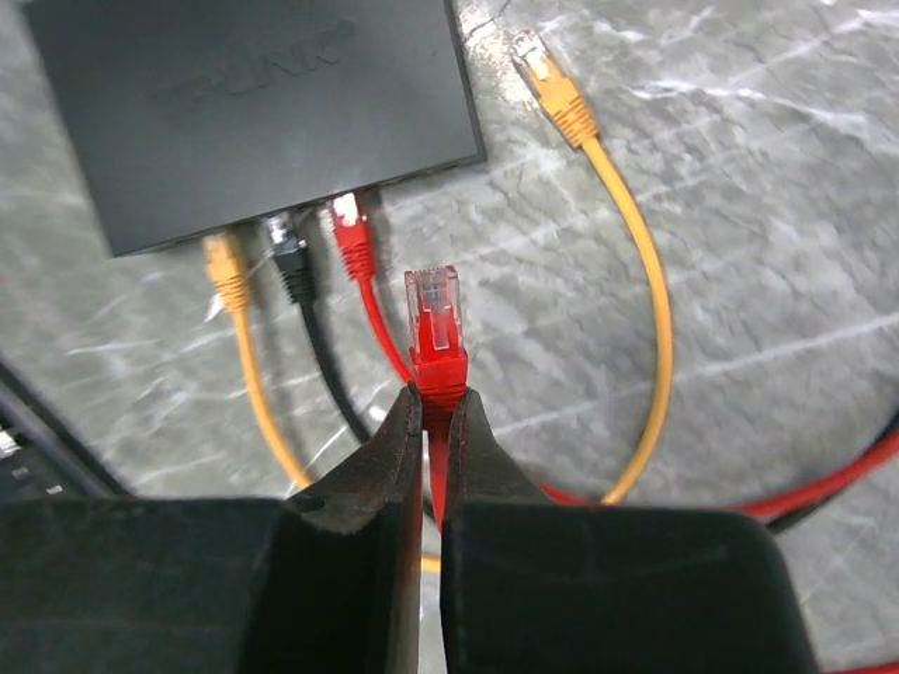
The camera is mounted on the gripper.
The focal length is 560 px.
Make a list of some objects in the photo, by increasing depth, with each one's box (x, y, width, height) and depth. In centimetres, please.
- yellow ethernet cable: [513, 31, 161, 473], 19.8 cm
- black ethernet cable: [263, 212, 171, 308], 22.3 cm
- black ethernet cable: [766, 410, 133, 125], 22.6 cm
- yellow ethernet cable: [202, 232, 111, 257], 22.7 cm

